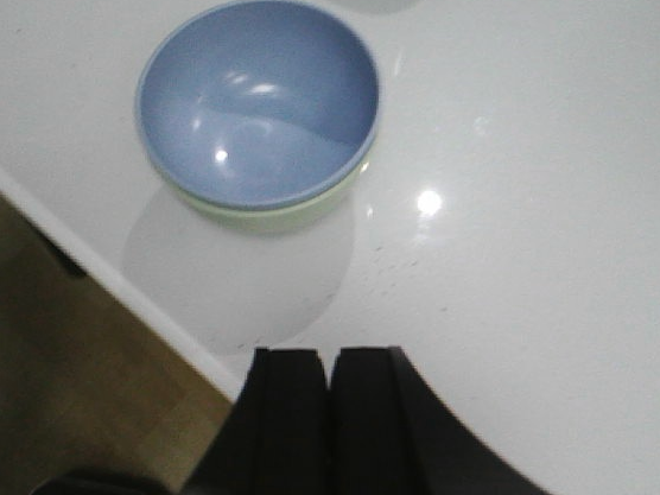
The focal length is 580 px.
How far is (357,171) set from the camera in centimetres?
30.9

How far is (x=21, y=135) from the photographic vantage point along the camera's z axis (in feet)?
1.302

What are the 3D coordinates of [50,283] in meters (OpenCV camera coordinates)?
(-0.570, 0.072, 1.191)

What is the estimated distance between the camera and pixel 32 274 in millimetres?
1200

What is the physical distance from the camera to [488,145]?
1.276 ft

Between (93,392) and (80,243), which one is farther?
(93,392)

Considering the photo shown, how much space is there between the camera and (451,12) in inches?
17.73

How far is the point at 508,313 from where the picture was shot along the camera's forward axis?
1.089 ft

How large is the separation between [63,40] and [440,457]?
0.458m

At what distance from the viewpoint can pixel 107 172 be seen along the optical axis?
38.2 cm

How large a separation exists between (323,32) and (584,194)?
7.45 inches

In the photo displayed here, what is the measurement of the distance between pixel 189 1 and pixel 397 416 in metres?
0.443

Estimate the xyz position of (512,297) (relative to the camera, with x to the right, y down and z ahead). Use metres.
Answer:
(0.104, 0.028, 0.337)

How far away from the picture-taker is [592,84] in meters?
0.413

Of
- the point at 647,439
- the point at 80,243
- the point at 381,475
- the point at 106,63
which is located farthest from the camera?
the point at 106,63

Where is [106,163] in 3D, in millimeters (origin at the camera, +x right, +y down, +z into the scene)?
(-148, -56, 385)

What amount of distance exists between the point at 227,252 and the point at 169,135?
0.076 meters

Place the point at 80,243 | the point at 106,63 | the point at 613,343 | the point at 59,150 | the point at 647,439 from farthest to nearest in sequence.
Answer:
1. the point at 106,63
2. the point at 59,150
3. the point at 80,243
4. the point at 613,343
5. the point at 647,439

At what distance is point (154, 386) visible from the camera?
1.089 meters

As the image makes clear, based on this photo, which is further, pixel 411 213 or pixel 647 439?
pixel 411 213

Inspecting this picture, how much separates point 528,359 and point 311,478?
0.265 metres

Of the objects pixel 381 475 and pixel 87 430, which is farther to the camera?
pixel 87 430

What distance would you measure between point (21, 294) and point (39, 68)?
88.5 cm
